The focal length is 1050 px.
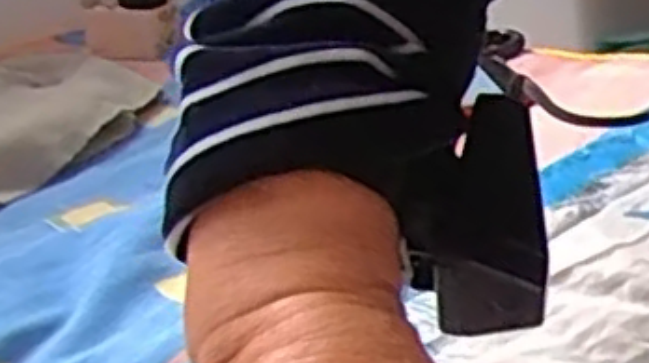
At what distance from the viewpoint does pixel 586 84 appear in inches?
25.15

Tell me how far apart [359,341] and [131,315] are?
0.255m

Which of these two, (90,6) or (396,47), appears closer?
(396,47)

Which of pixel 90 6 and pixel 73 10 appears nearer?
pixel 90 6

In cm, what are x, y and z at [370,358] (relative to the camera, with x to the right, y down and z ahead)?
(1.0, 4.0, 23.7)

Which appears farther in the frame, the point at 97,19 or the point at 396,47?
the point at 97,19

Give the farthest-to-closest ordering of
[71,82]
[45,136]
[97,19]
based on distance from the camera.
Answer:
[97,19]
[71,82]
[45,136]

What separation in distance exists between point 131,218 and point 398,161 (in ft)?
0.936

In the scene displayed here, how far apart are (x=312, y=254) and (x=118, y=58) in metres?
0.644

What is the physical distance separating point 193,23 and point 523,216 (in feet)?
0.362

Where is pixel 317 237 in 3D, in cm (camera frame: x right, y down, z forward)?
(-0.2, 1.4, 25.6)

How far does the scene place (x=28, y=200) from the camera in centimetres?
62.7

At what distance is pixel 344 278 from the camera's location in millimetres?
253

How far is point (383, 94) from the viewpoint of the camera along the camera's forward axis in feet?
0.890

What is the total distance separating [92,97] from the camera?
702mm

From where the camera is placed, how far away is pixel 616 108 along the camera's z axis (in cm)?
62.1

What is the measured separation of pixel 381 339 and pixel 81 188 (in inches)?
16.69

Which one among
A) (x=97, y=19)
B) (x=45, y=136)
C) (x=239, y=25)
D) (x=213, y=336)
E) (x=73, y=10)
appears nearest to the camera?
(x=213, y=336)

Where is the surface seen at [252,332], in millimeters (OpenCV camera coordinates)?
(-17, 36, 250)

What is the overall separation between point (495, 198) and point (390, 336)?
7.0 cm

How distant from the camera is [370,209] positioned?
0.266 m

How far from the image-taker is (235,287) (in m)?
0.259

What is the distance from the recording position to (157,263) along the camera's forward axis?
50.9 centimetres
